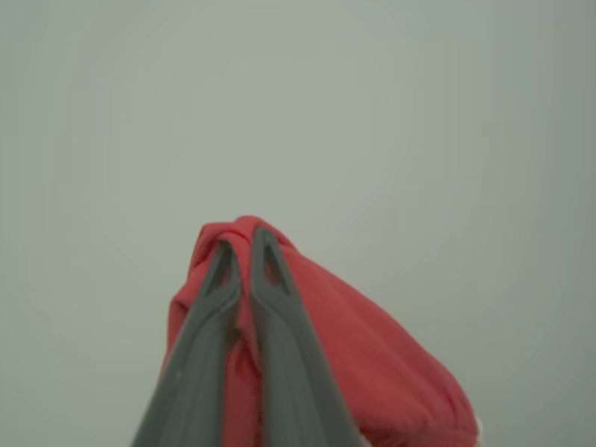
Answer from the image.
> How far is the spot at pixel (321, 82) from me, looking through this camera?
47.1 centimeters
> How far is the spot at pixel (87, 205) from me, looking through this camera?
40.1 centimeters
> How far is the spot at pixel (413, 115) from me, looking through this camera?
51.1 centimeters
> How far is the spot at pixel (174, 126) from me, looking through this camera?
42.7 centimeters
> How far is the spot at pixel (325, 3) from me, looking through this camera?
46.3 centimeters
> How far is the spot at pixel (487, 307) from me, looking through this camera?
56.8 centimeters
